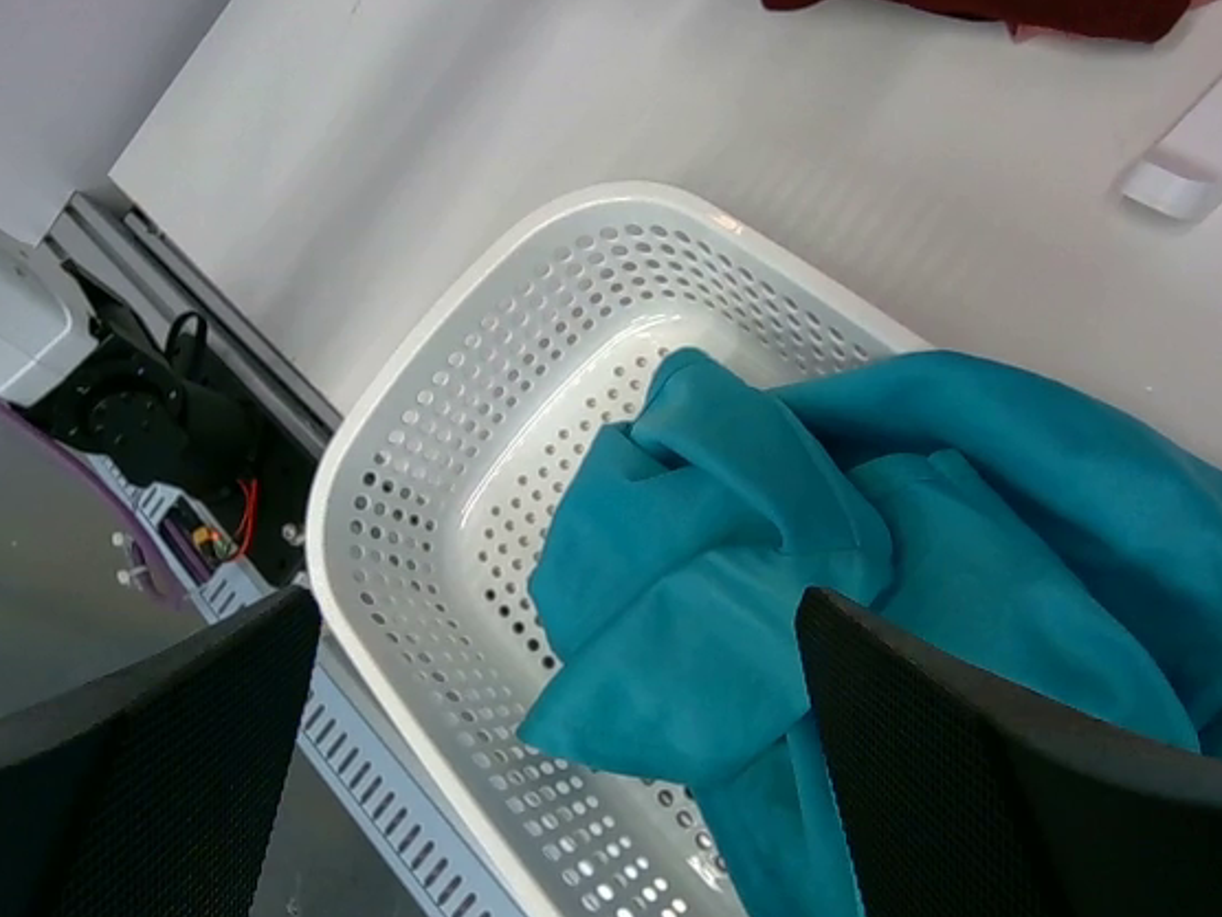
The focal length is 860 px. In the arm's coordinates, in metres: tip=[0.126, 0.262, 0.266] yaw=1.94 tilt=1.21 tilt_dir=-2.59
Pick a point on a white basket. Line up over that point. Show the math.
White basket: pixel (451, 465)
Going straight down, the gripper lands at: (818, 681)
Gap right in the picture: about -0.167 m
Gap up in the picture: about 0.113 m
Picture right, in the arm's axes = (cos(yaw), sin(yaw)) = (cos(1.94), sin(1.94)) = (-0.361, 0.933)
Picture up, in the arm's axes = (-sin(yaw), cos(yaw)) = (-0.933, -0.361)
Move = gap right * picture right + gap up * picture up = -0.167 * (-0.361, 0.933) + 0.113 * (-0.933, -0.361) = (-0.045, -0.197) m
Goal = tip + move = (0.126, 0.262) + (-0.045, -0.197) = (0.081, 0.065) m
Length of the move = sqrt((-0.045)^2 + (-0.197)^2) = 0.202 m
Lined up already (within 0.02 m)? 0.202 >= 0.02, so no
